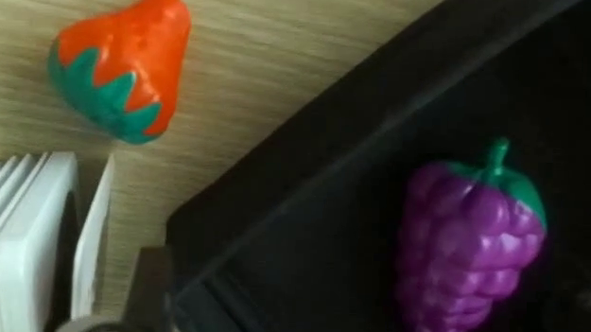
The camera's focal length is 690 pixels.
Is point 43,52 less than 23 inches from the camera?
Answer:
yes
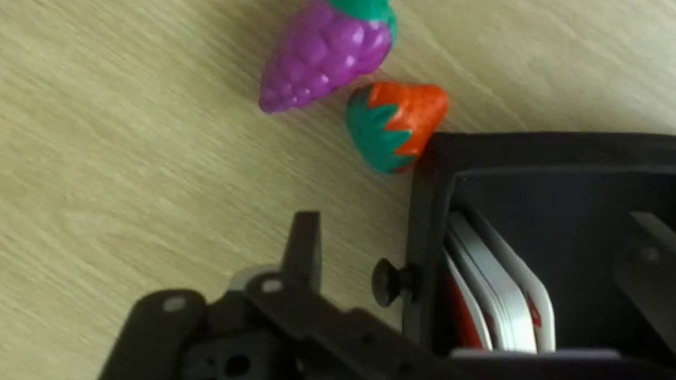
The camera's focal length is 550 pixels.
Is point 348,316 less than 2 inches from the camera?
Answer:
no
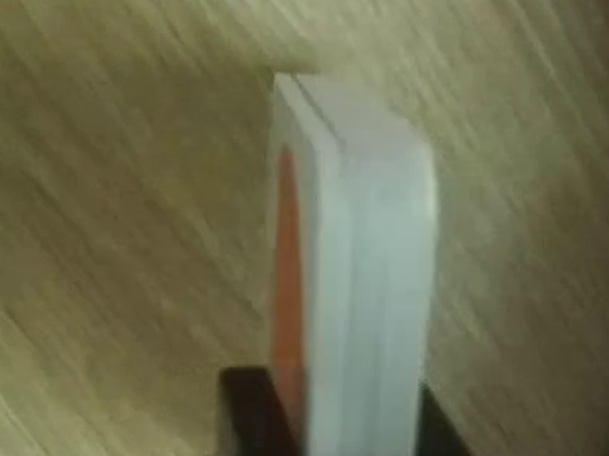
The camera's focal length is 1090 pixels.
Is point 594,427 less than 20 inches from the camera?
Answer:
yes
